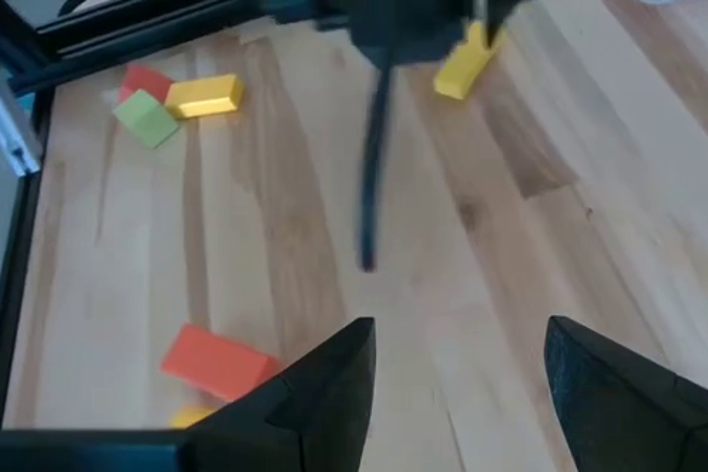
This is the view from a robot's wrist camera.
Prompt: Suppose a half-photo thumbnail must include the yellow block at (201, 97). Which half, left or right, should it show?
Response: Left.

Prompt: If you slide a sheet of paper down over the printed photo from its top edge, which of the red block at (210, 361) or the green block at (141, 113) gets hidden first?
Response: The green block.

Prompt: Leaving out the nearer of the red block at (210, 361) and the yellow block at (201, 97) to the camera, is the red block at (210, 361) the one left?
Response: No.

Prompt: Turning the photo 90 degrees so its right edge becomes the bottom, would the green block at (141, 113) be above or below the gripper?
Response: Above.

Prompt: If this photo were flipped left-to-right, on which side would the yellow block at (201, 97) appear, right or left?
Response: Right.

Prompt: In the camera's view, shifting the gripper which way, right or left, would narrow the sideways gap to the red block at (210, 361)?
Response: Left.

